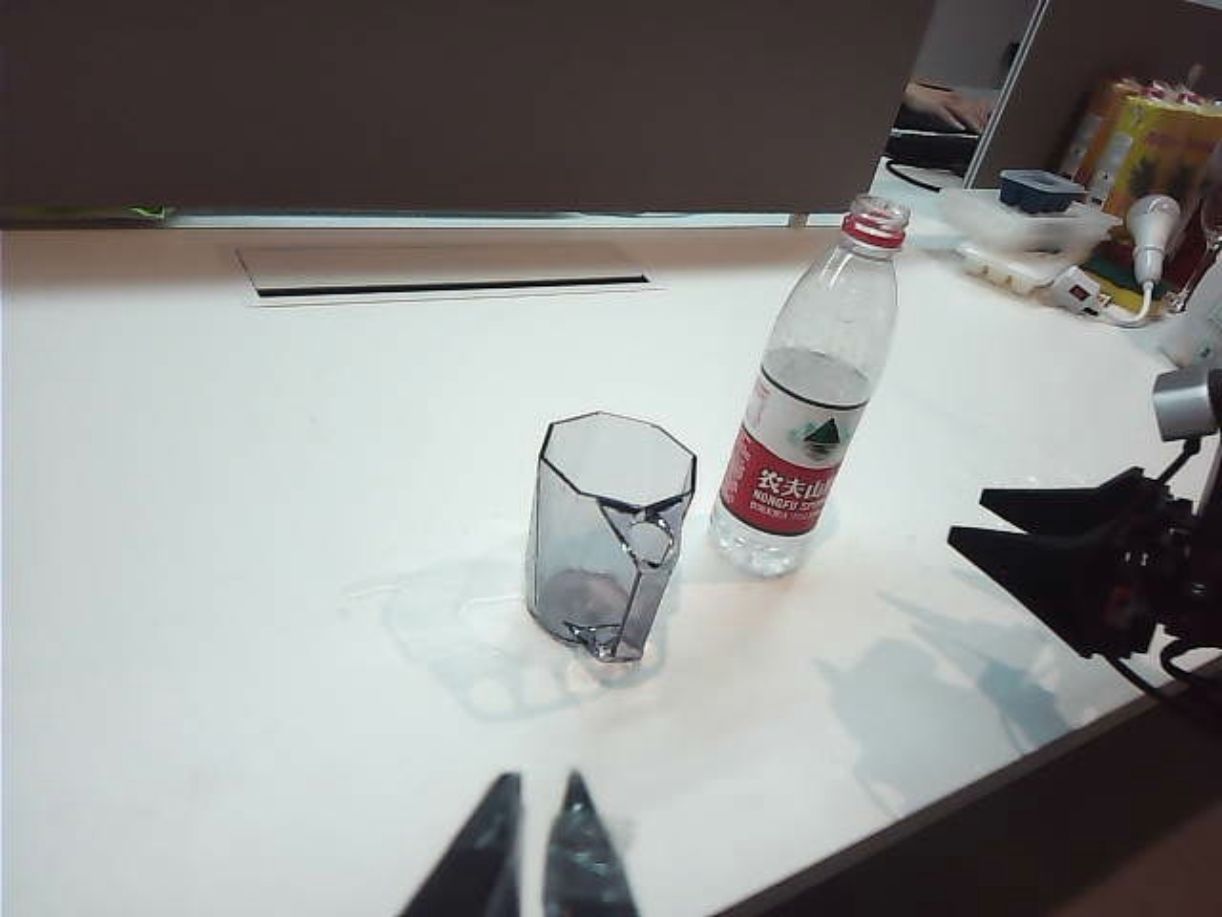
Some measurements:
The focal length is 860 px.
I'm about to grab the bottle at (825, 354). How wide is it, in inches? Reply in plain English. To grasp the bottle at (825, 354), the gripper must open about 2.4 in.
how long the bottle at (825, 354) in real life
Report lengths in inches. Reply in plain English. The longest measurement of the bottle at (825, 354) is around 9.0 in.
